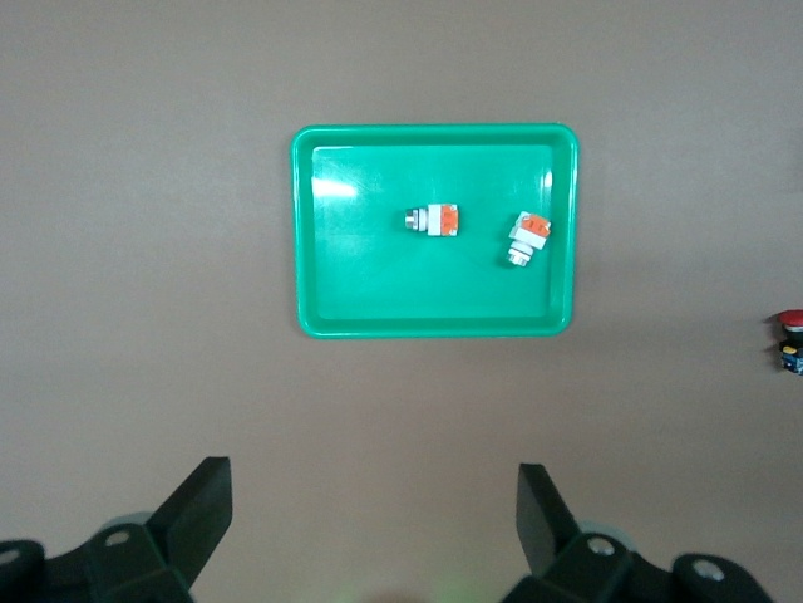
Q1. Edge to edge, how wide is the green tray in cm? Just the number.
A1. 33.4

